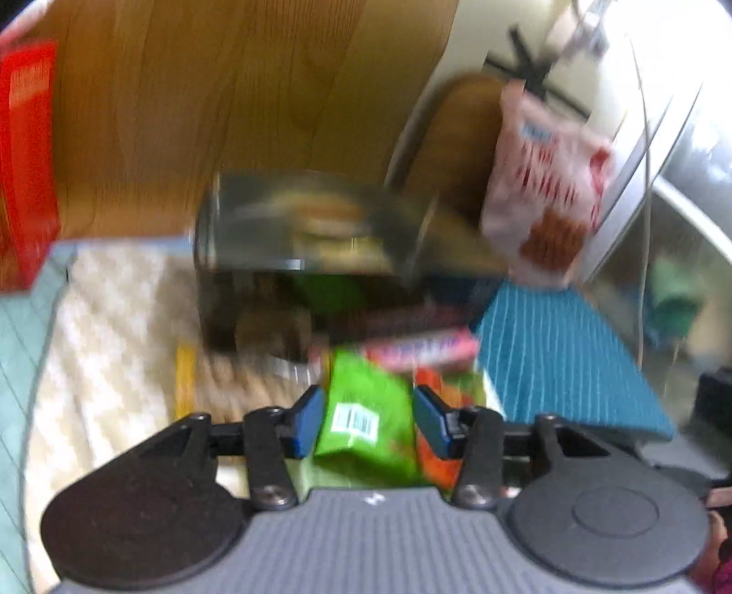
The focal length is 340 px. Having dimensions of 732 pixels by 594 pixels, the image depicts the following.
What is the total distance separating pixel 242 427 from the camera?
0.287ft

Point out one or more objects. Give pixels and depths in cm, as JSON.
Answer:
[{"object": "yellow-edged pack", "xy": [188, 384], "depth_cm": 15.4}, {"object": "dark metal tin", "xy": [256, 270], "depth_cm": 15.0}, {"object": "green snack pack", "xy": [366, 411], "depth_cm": 15.9}]

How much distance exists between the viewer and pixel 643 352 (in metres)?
0.47

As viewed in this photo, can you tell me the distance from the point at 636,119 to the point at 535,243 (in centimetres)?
36.4

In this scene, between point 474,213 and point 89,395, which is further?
point 474,213

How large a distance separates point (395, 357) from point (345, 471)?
0.09 metres

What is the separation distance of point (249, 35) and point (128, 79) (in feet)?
0.35

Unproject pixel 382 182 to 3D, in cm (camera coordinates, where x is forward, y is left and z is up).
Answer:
(36.6, -1.0, 14.7)

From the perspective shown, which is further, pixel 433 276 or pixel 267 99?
pixel 267 99

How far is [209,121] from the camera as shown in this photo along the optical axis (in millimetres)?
239

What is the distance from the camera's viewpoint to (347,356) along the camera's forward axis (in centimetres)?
18.8

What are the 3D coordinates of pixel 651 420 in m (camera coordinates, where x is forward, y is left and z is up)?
(0.295, -0.339, -0.132)

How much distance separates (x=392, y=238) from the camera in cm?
21.2

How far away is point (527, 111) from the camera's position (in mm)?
295

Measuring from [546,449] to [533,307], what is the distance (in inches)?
12.63

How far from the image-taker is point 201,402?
15.1cm

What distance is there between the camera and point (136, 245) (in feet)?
0.79

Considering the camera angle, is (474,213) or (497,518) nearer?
(497,518)
